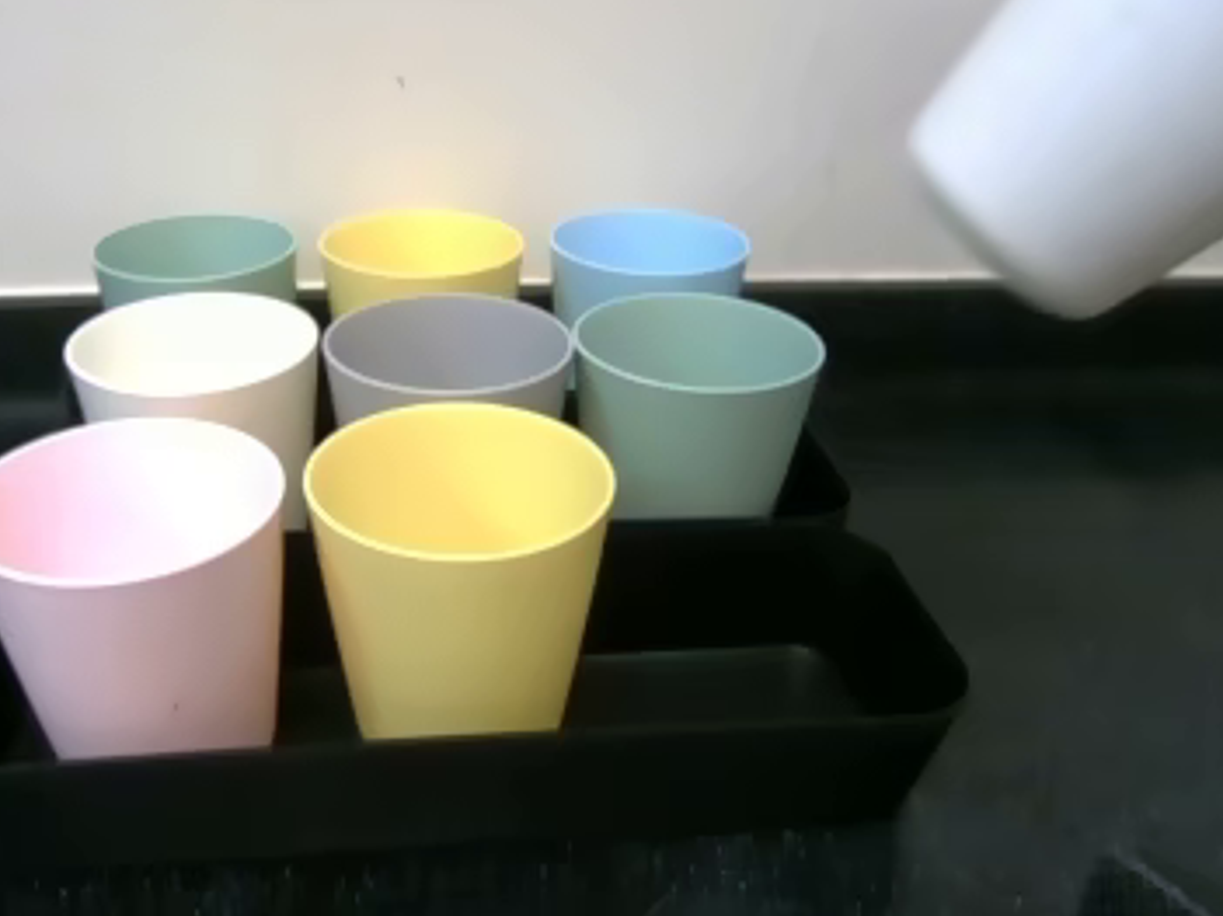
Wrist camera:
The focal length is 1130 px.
**Turned upside down by a half turn, would the image show the pink cup at (120, 538) in its right half?**
yes

**Seen from in front of a backlit sign showing this photo, does the pink cup at (120, 538) appear to the left or right of the yellow cup at (458, 489)?**
left

